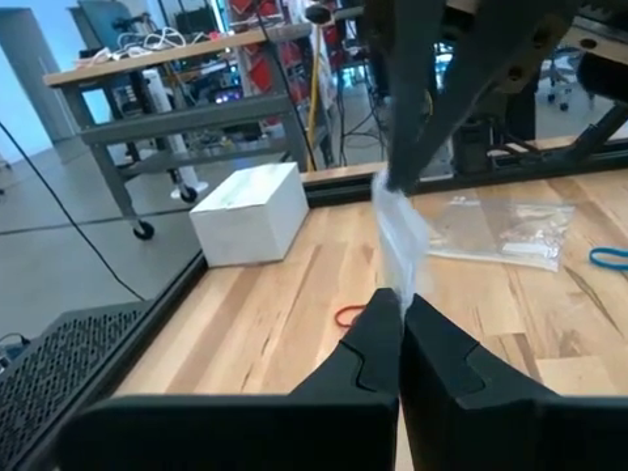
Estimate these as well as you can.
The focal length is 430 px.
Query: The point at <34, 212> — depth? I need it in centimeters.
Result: Approximately 401.6 cm.
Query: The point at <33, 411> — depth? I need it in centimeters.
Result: Approximately 63.8 cm.
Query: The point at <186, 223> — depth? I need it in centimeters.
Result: Approximately 290.3 cm.
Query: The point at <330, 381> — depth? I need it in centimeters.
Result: Approximately 6.1 cm.
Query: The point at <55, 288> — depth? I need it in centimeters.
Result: Approximately 245.9 cm.
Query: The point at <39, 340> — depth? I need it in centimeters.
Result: Approximately 81.8 cm.
